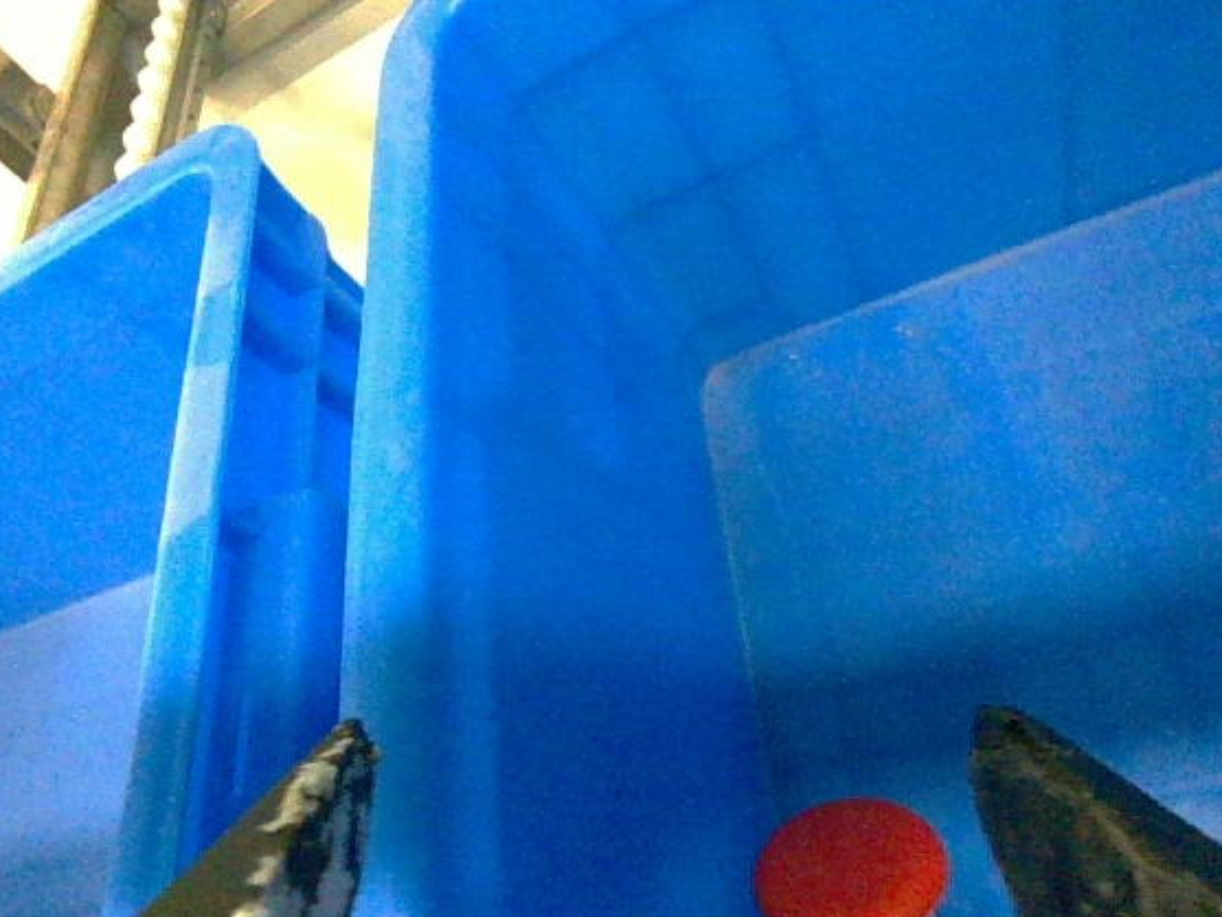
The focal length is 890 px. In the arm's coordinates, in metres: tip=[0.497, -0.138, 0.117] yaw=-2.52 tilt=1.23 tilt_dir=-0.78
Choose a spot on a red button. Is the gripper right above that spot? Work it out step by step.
Red button: pixel (854, 880)
Going straight down, the gripper lands at: (799, 857)
Gap right in the image ≈ 0.007 m
Gap up in the image ≈ -0.005 m
Image right, in the arm's axes = (cos(yaw), sin(yaw)) = (cos(-2.52), sin(-2.52)) = (-0.813, -0.582)
Image up, in the arm's axes = (-sin(yaw), cos(yaw)) = (0.582, -0.813)
Move = gap right * image right + gap up * image up = 0.007 * (-0.813, -0.582) + (-0.005) * (0.582, -0.813) = (-0.009, 0.000) m
Target = tip + move = (0.497, -0.138) + (-0.009, 0.000) = (0.488, -0.138) m
Length of the move = sqrt((-0.009)^2 + 0.000^2) = 0.009 m
Lined up (within 0.02 m)? 0.009 < 0.02, so yes
